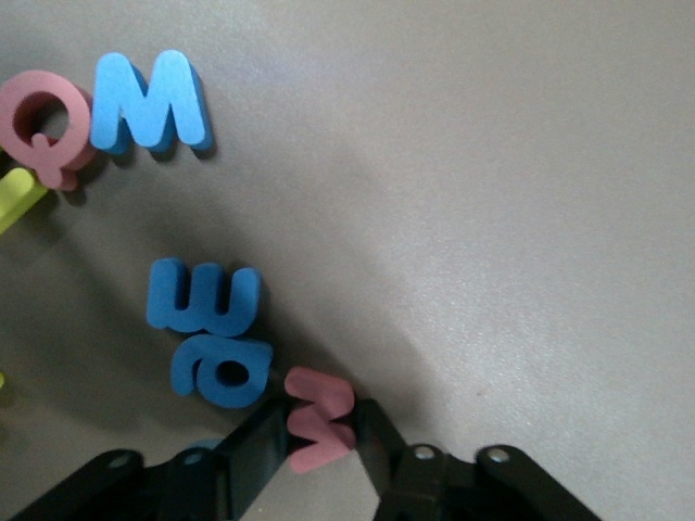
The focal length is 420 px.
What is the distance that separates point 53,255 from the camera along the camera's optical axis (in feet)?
0.488

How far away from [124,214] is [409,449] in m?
0.123

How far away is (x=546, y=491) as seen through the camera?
3.58 inches

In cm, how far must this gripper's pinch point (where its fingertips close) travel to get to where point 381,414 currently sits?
3.2

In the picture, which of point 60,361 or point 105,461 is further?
point 60,361

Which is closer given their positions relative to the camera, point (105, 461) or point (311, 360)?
point (105, 461)

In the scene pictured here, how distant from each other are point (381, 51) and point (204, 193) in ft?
0.264

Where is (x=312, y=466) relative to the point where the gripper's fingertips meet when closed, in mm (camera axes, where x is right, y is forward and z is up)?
(-2, -18, -12)

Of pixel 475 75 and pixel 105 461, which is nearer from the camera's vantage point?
pixel 105 461

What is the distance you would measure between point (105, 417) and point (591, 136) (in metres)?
0.203

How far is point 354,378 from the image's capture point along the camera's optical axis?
0.500 feet

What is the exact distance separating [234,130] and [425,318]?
3.76 inches

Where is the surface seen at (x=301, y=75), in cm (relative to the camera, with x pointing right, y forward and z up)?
(-1.7, 14.8, 6.6)

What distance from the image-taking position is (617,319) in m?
0.154

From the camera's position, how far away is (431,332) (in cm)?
15.2

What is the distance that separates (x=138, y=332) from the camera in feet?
0.494

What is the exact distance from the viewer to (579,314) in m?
0.153

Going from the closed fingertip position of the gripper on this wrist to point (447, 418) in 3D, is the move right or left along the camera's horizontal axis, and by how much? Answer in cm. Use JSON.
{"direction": "right", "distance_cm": 4.7}

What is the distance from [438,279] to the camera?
152 mm

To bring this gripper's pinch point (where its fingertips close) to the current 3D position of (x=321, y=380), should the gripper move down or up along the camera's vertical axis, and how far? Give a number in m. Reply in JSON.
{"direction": "up", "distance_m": 0.019}

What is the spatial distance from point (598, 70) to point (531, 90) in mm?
26

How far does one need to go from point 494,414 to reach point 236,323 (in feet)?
0.325

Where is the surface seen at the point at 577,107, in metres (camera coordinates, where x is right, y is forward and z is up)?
(0.082, 0.150, 0.056)

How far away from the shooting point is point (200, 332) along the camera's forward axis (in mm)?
151

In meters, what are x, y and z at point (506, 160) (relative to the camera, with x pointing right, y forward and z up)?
(0.056, 0.150, 0.037)
